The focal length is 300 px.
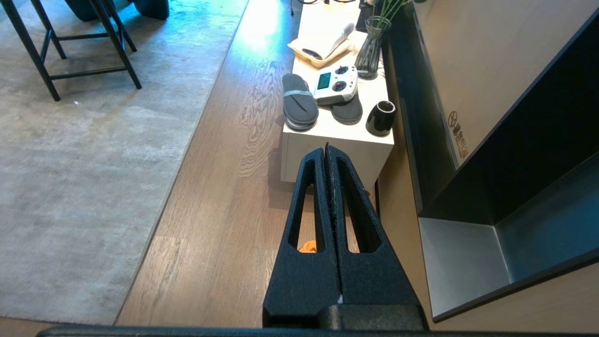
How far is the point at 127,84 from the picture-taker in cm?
168.6

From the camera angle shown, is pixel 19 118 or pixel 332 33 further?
pixel 19 118

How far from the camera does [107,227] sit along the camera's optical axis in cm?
118.4

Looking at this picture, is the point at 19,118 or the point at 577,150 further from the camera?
the point at 19,118

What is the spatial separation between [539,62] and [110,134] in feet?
5.407

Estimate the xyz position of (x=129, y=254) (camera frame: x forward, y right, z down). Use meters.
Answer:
(1.126, -0.634, 0.337)

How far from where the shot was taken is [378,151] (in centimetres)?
106.0

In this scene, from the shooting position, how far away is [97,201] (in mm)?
1247

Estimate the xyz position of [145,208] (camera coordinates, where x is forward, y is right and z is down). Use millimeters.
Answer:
(1245, -630, 179)

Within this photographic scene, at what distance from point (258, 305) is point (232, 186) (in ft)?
1.707

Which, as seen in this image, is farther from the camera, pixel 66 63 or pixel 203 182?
pixel 66 63

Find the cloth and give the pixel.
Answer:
[308,245]

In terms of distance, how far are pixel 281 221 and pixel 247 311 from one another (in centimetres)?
38.2

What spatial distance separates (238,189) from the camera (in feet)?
4.384

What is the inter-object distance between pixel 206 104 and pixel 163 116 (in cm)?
23.1

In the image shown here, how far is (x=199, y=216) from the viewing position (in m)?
1.245

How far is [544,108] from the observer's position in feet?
1.877

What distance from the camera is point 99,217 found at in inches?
47.47
